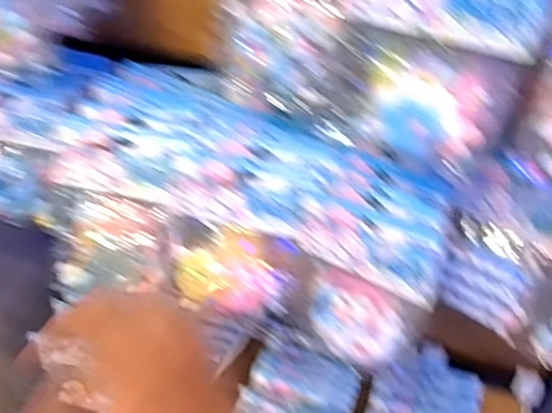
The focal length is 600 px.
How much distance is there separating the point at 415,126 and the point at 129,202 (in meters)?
0.28

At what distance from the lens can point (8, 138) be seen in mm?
617

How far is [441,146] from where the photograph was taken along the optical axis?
1.388 ft

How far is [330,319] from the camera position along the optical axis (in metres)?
0.53

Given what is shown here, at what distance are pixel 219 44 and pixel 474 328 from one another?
523 mm

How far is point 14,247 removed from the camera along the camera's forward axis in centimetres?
78.8

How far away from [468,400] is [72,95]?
58.2 centimetres

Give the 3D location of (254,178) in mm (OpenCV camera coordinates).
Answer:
(-19, -24, 522)

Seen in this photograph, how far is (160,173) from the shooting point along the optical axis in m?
0.54

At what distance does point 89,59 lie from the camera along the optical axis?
0.62 meters

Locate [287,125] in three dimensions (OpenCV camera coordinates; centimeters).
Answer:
(1.1, -7.6, 57.2)

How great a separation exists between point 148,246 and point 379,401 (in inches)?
14.31

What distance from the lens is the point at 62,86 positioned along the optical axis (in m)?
0.59

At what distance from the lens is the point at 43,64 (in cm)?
56.0

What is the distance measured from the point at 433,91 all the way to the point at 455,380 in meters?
0.47

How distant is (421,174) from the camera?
1.731 feet

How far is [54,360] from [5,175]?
390 millimetres

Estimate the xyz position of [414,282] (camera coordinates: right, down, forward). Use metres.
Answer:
(0.109, 0.060, 0.469)
